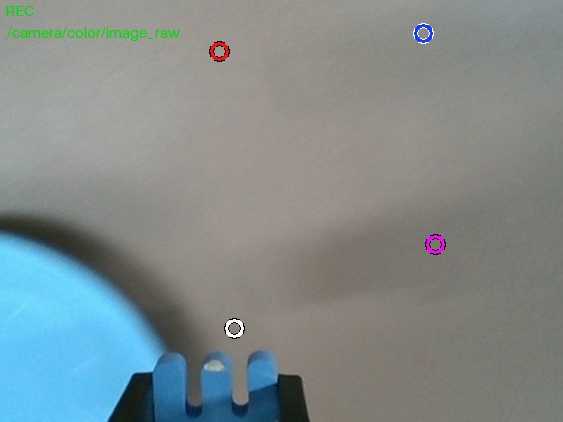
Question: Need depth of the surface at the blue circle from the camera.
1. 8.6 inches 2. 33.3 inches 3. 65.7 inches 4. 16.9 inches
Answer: 1.

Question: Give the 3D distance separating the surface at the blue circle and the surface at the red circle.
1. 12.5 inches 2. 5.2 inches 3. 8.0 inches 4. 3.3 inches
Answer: 4.

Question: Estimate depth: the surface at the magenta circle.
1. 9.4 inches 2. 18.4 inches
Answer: 1.

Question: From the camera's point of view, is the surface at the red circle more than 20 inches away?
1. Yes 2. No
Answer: 2.

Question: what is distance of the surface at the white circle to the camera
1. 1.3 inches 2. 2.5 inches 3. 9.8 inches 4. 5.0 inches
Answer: 3.

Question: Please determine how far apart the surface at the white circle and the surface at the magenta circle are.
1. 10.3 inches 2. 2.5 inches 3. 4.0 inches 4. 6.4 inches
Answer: 3.

